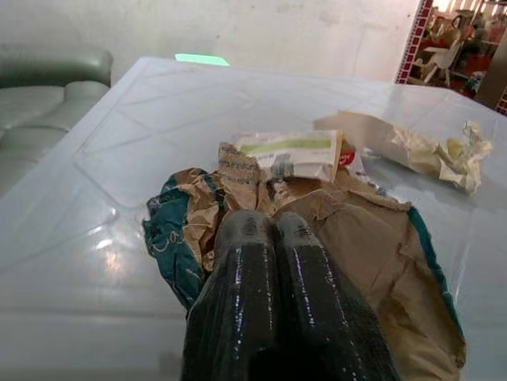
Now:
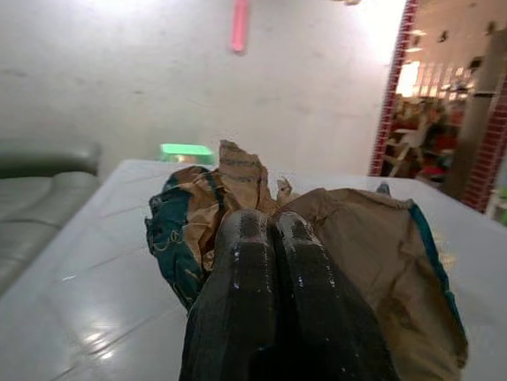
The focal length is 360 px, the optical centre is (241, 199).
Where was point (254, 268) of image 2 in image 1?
on the gripper
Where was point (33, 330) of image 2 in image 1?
[70, 191]
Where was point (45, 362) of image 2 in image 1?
[87, 216]
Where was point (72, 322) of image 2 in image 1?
[108, 187]
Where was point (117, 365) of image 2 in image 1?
hidden
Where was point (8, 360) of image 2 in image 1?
[51, 211]
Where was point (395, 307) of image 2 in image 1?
on the gripper
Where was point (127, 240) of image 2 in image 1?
[154, 125]
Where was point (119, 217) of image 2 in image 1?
[143, 106]
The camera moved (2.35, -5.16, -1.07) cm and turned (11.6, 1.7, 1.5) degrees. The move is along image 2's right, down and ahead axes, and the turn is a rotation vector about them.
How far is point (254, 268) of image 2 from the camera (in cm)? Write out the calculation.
Match in image 1: it moves with the camera, so can't triangulate
Depth: about 6.7 cm
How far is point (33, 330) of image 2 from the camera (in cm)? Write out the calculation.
Match in image 1: (70, 191)
Lens distortion: small
With the camera's turn undone = (70, 191) rotated by (-11.6, -1.7, -1.5) degrees = (54, 270)
Disparity in y = 270 - 330 = -60 px
Pixels from centre = 270 - 199 = 71 px
Depth = (focal length * move down - pixels from centre * move ahead) / disparity = (360 * (-5.16) - 71 * (-1.07)) / (-60) = (-1857.6 - (-75.97)) / (-60) = -1781.63 / (-60) = 29.7 cm
